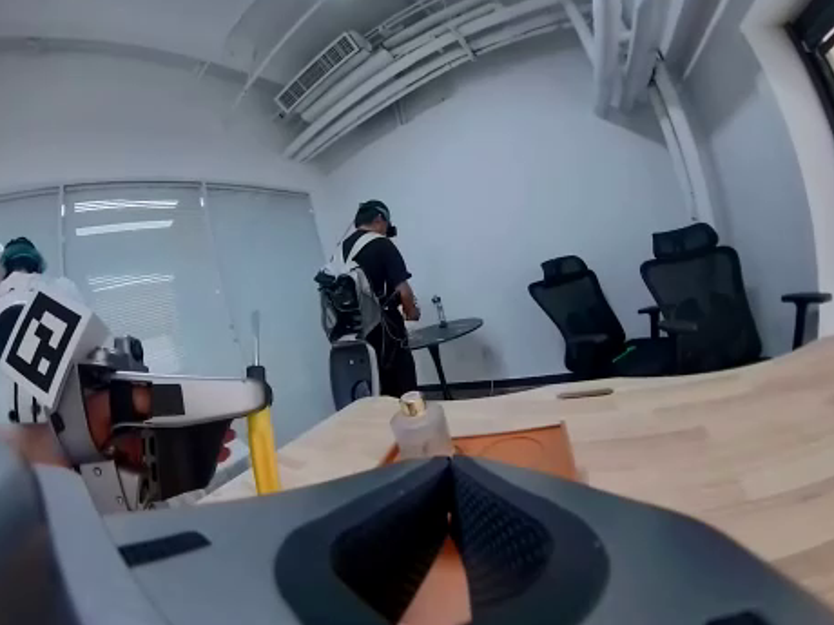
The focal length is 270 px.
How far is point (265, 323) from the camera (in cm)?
196.2
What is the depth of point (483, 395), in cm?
227.9
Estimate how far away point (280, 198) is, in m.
2.14
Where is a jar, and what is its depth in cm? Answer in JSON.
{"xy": [417, 426], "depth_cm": 30.1}
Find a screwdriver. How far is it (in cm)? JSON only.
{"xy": [260, 448], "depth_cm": 15.7}
